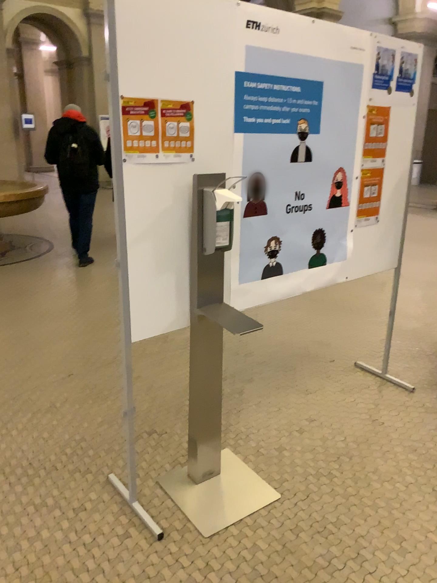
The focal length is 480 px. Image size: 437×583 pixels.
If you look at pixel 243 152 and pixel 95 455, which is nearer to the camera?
pixel 243 152

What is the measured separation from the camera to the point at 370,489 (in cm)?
212

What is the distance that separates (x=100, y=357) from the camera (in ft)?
10.8

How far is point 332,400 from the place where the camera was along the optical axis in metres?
2.81

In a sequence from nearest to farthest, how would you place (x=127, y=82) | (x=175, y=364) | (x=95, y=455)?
(x=127, y=82), (x=95, y=455), (x=175, y=364)

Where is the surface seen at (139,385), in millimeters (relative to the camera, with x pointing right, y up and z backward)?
(-483, -612, -2963)

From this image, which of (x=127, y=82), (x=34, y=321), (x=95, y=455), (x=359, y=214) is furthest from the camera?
(x=34, y=321)

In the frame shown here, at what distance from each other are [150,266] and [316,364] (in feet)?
6.04

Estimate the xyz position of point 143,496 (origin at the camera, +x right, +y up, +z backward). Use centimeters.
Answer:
(-32, -90, -206)

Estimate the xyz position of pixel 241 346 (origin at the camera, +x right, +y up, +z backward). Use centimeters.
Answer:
(17, -44, -349)

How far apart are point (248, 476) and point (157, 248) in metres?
1.14

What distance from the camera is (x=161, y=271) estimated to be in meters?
1.81

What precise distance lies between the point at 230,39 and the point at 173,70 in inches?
11.2

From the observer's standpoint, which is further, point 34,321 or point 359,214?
point 34,321

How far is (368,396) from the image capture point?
2.86m

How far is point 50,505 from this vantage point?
6.54 ft

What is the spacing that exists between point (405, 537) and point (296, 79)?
1.88 m

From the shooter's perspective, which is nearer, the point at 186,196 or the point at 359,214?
the point at 186,196

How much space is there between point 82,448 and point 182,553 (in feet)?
2.62

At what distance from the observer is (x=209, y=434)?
6.88 feet

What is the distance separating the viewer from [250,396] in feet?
9.39

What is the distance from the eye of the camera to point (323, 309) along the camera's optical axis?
4203 mm

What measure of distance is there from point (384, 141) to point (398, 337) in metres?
1.72
